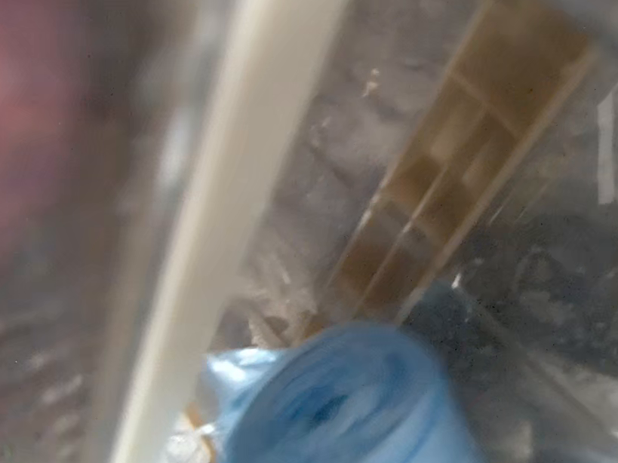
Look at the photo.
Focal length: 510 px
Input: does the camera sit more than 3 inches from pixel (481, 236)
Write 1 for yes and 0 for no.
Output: 1
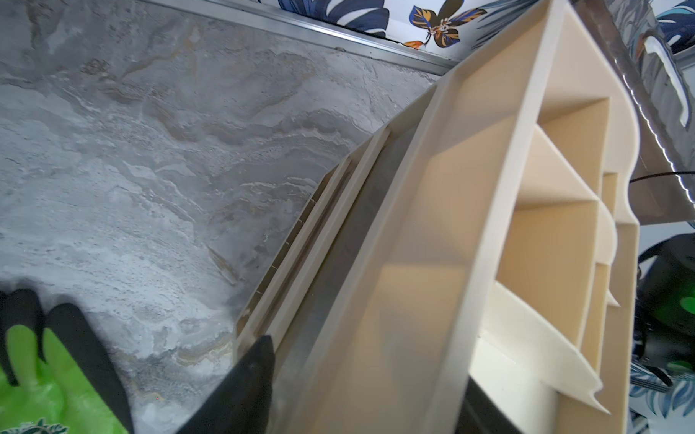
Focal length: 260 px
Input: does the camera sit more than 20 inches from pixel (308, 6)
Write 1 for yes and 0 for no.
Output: 0
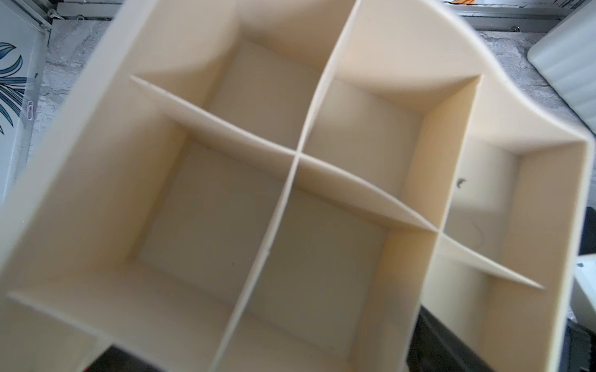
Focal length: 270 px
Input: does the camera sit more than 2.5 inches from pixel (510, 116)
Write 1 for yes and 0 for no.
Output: 1
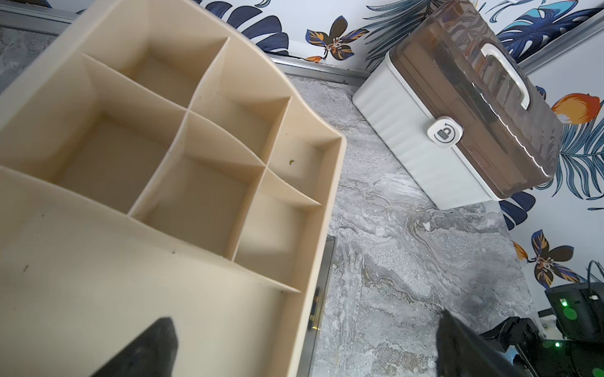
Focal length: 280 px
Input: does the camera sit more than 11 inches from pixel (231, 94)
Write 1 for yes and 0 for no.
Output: 0
